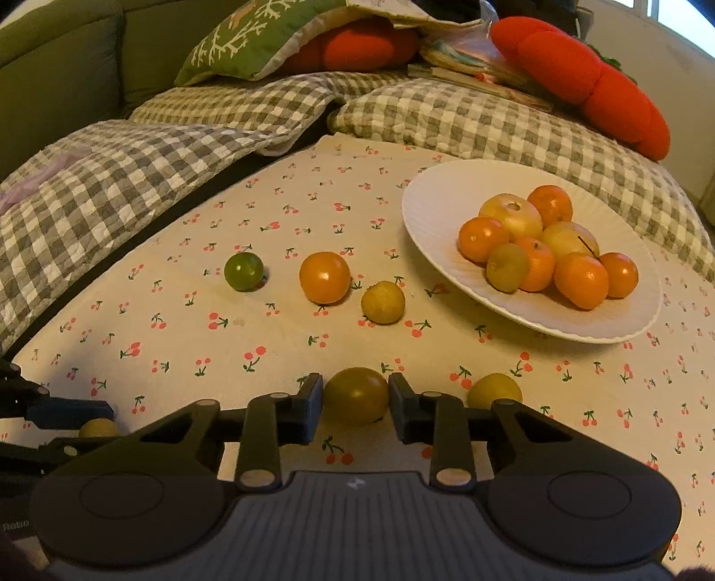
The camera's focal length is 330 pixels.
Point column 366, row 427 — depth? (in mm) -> 160mm, roughly.
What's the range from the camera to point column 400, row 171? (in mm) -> Maybe 337mm.
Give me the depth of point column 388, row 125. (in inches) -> The camera is 15.0in from point column 388, row 125.
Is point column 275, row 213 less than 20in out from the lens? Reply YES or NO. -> YES
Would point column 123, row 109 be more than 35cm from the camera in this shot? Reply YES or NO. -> YES
